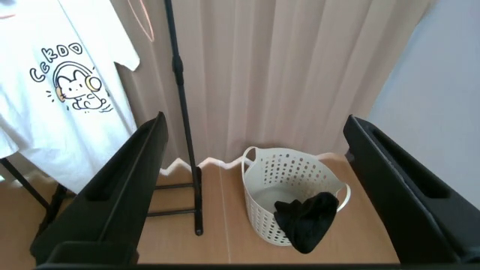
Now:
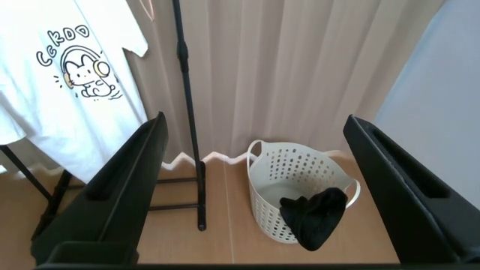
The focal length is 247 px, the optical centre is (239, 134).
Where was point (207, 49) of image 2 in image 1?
[199, 58]
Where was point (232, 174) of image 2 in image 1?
[228, 179]
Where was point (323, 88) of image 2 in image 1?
[315, 93]
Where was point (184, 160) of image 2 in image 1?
[180, 165]
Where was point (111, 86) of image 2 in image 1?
[102, 100]
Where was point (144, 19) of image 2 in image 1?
[136, 31]
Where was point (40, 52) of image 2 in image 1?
[33, 69]
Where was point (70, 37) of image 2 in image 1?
[63, 53]
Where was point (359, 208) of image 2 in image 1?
[352, 210]
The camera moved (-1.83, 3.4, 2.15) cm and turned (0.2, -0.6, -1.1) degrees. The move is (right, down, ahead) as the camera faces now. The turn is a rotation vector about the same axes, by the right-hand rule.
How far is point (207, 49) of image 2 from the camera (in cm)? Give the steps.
Same point in image 1: (199, 58)
Lens distortion: small
With the camera's turn undone = (199, 58) rotated by (-0.2, 0.6, 1.1) degrees = (203, 58)
Shift in y = 58 - 49 = 9 px, too small to triangulate
Estimated depth ~ 103.3 cm
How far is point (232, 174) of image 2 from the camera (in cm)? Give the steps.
Same point in image 1: (228, 179)
Lens distortion: small
With the camera's turn undone = (228, 179) rotated by (-0.2, 0.6, 1.1) degrees = (230, 180)
Shift in y = 180 - 174 = 6 px, too small to triangulate
Estimated depth ~ 144.3 cm
